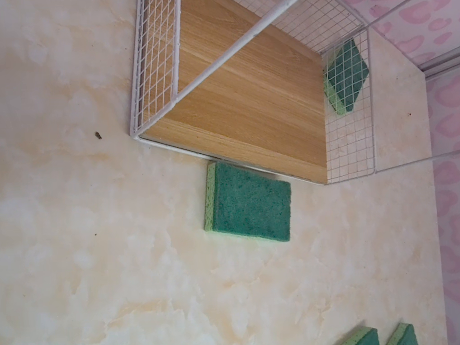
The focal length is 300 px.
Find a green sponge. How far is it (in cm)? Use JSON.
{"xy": [246, 199], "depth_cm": 33.6}
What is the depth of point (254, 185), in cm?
34.5
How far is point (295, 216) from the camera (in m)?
0.409
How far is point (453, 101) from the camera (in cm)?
72.0
